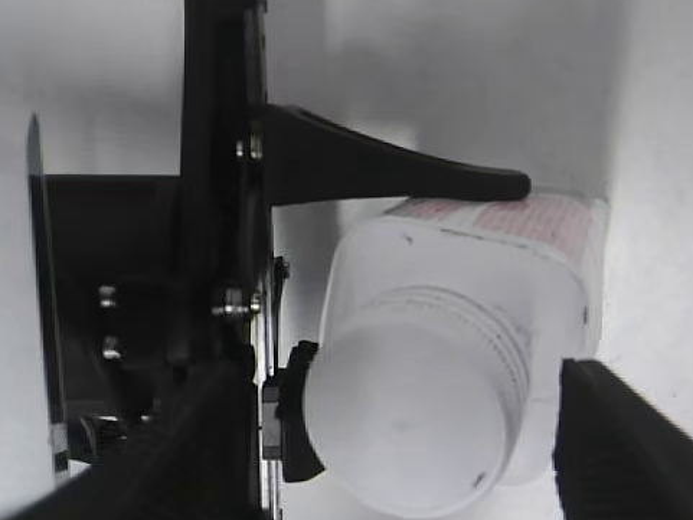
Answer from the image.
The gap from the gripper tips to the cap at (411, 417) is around 0.1 in.
